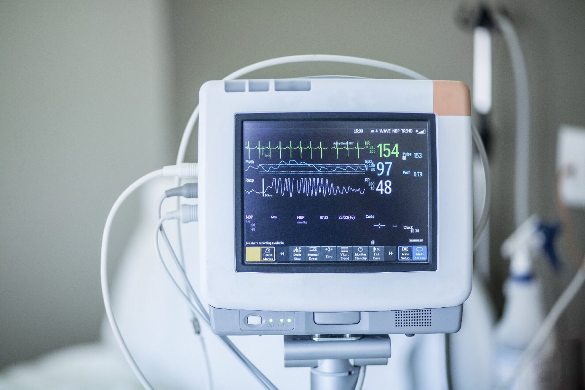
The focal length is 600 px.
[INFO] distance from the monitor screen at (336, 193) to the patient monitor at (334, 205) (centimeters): 1.2
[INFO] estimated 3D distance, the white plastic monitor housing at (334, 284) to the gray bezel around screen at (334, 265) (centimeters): 1.8
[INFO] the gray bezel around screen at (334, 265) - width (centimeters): 18.7
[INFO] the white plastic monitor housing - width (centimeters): 25.2
